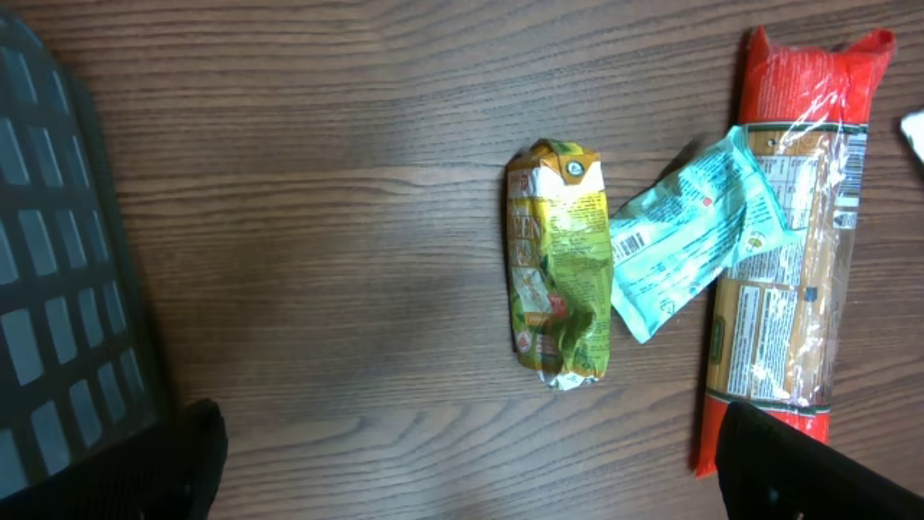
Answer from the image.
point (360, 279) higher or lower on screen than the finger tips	Higher
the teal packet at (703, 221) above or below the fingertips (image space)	Above
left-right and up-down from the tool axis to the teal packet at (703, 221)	Right by 149 mm, then down by 34 mm
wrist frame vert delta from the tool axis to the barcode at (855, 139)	Up by 14 mm
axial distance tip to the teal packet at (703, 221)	202 mm
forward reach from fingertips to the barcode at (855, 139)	220 mm
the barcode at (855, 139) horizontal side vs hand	Right
